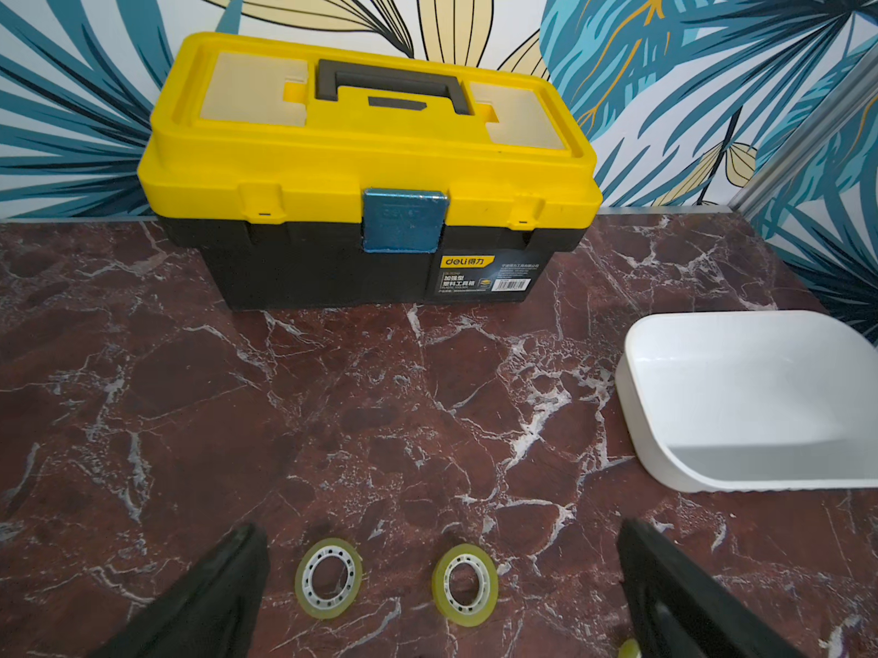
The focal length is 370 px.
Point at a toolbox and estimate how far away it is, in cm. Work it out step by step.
Position in the image: (352, 176)
Opposite edges: (141, 159), (591, 221)
Apparent size = sqrt((591 - 141)**2 + (221 - 159)**2) = 454 px
Physical size ~ 34.6 cm
Depth = focal length * physical size / apparent size = 370 * 34.6 / 454 = 28.2 cm
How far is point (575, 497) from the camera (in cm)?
33.8
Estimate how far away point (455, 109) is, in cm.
31.9
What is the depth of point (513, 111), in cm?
33.4
